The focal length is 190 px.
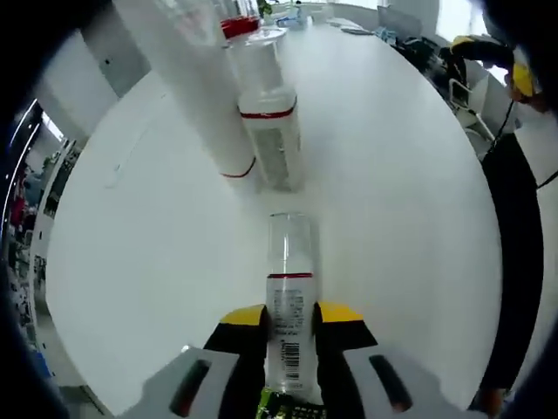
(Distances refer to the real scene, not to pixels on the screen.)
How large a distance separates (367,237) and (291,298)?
0.08 m

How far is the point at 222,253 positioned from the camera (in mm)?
140

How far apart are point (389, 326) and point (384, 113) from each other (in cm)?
24.3

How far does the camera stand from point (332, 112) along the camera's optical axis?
0.19 metres

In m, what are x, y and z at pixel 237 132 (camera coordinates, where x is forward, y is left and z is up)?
(0.088, 0.027, 0.048)

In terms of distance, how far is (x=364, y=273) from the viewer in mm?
127

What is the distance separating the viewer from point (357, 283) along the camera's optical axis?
125 mm

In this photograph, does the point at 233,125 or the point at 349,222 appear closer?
the point at 233,125

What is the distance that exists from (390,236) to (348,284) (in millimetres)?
52

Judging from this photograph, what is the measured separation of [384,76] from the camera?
23.2 centimetres

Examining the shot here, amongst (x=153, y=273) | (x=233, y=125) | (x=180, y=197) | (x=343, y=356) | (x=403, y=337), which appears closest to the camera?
(x=343, y=356)

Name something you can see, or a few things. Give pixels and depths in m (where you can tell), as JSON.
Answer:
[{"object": "small clear bottle", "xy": [289, 288]}, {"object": "clear-capped bottle", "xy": [271, 130]}, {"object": "tall white bottle", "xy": [197, 87], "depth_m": 0.057}, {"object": "pump bottle", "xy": [237, 26]}, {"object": "white table", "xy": [391, 219], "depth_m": 0.139}]

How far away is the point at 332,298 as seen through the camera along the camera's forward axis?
0.401 ft

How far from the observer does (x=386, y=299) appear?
4.61 inches

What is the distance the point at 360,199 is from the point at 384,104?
0.17m

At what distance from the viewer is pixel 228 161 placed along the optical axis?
0.351 feet

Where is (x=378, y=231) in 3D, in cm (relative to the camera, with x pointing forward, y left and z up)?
(13.6, -7.4, -0.8)
